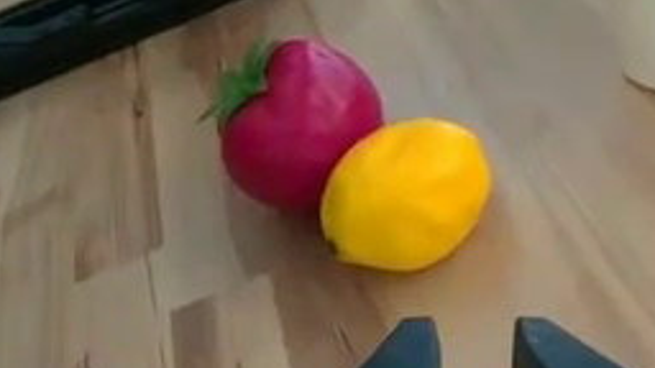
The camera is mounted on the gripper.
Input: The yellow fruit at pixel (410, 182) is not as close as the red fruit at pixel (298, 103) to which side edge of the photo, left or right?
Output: left
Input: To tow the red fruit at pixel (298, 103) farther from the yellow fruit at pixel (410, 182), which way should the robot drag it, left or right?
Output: left
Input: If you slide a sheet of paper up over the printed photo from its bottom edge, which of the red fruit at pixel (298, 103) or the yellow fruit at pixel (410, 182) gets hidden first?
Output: the yellow fruit
